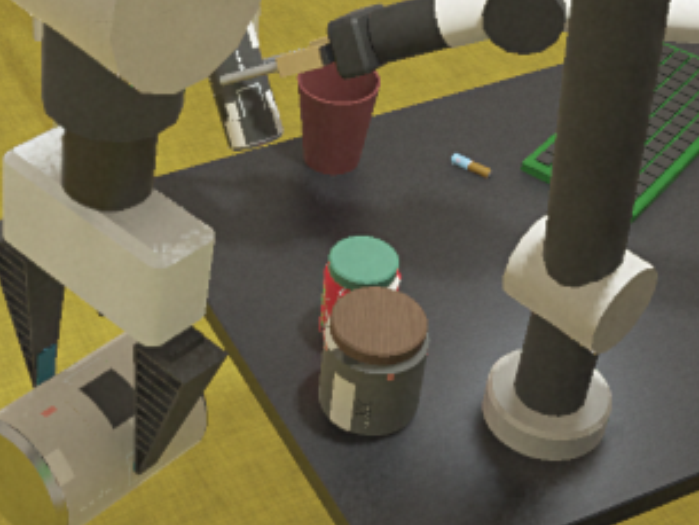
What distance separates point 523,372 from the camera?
1.19 meters

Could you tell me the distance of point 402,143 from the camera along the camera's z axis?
151.0 cm

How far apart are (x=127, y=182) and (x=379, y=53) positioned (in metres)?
0.61

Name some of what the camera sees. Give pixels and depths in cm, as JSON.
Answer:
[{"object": "can", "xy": [72, 445], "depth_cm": 68.1}, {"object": "cup", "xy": [331, 122], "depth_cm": 140.3}, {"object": "jar", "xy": [374, 361], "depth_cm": 114.0}]

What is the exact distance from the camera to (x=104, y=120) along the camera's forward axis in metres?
0.56

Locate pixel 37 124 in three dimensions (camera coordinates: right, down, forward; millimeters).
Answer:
(-630, -279, 2743)

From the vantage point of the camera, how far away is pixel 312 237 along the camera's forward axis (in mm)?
1387

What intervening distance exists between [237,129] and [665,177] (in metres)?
0.48

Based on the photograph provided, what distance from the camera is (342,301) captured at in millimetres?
1175

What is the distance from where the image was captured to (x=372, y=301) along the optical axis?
1.18 meters

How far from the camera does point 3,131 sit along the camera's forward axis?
271.9 centimetres

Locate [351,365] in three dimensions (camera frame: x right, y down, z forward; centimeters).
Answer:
(0.1, 8.5, 114.8)

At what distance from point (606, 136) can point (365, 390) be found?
318mm

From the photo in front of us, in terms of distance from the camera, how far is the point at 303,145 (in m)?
1.46
